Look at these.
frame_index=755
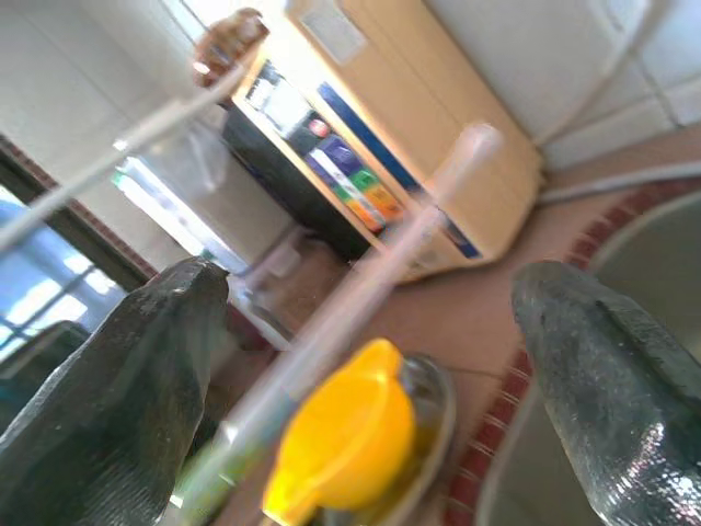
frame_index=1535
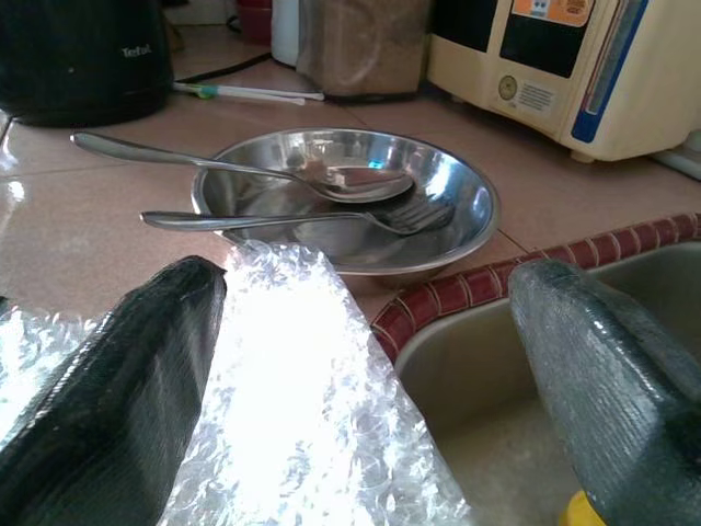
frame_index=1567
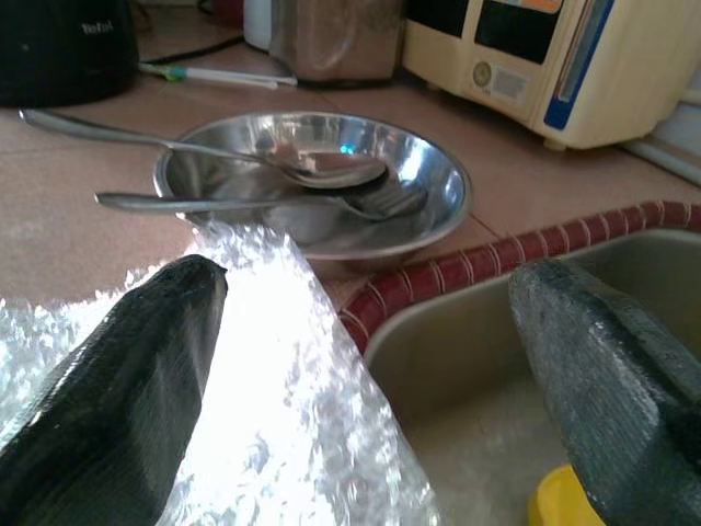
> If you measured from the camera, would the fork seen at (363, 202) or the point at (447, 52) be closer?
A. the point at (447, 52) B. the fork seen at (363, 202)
B
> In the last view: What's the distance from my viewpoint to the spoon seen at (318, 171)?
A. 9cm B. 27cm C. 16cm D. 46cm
B
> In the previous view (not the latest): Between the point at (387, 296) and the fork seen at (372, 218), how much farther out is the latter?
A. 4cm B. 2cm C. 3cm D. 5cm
D
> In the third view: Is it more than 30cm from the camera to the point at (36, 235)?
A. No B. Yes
A
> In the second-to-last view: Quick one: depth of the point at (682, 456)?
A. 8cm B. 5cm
B
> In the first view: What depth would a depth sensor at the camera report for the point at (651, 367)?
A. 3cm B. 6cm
B
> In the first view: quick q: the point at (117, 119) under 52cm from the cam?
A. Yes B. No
B
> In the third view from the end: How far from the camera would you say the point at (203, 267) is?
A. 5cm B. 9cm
B
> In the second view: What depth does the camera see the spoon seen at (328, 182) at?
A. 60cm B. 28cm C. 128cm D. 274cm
B
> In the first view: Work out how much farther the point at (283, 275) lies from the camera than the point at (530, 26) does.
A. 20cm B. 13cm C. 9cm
B
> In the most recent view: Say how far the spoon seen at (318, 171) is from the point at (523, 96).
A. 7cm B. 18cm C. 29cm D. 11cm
B
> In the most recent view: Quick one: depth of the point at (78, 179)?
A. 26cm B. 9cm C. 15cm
A
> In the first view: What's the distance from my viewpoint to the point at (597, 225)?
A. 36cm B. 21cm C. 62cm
A
